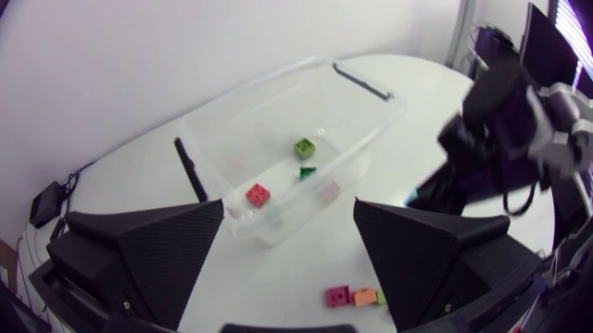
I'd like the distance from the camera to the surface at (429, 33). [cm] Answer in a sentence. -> The surface at (429, 33) sits 81.5 centimeters from the camera.
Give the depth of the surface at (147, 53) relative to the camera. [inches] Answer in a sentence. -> The surface at (147, 53) is at a depth of 15.6 inches.
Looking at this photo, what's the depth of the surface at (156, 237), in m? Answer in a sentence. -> The z-distance from the camera to the surface at (156, 237) is 0.051 meters.
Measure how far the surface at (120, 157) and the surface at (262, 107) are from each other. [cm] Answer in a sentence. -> Taking depth into account, the surface at (120, 157) and the surface at (262, 107) are 48.3 centimeters apart.
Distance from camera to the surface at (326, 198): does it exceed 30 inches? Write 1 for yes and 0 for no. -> 0
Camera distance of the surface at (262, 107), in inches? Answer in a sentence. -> From the lens, the surface at (262, 107) is about 13.0 inches away.
